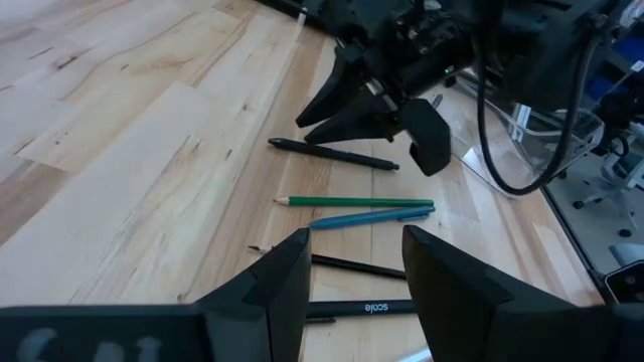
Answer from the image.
Tap the black pen at 289,145 on its left side, camera view. Does the black pen at 289,145 end up closer or farther, relative to the teal-blue pen at 408,214?
1) closer
2) farther
=> 1)
Rotating the picture 90 degrees counterclockwise, which would sit farther left, the black pen at 289,145 or the teal-blue pen at 408,214?
1) the black pen
2) the teal-blue pen
=> 1)
Suppose the robot is aiming for the teal-blue pen at 408,214 but is positioned above the black pen at 289,145 by mistake. To fix this, should it move left or right?
1) right
2) left
=> 1)
